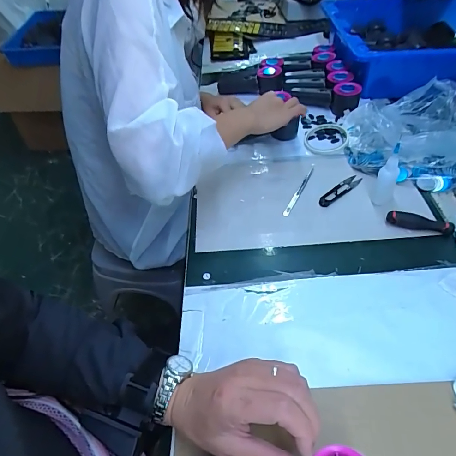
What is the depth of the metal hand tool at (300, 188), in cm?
59.4
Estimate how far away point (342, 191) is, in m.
0.582
